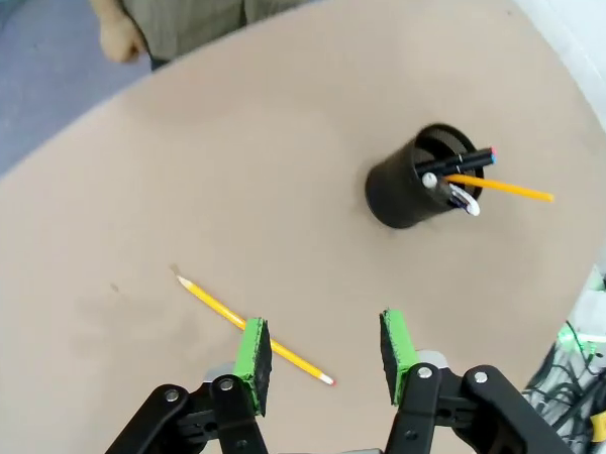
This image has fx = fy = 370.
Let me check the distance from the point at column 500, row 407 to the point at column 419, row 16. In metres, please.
about 0.548 m
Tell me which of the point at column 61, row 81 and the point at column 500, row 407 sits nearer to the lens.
the point at column 500, row 407
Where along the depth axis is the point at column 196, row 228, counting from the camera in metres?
about 0.329 m
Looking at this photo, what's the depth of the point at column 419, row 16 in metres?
about 0.470 m
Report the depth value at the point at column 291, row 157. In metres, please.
about 0.368 m
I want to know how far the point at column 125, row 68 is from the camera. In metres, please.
about 1.233 m
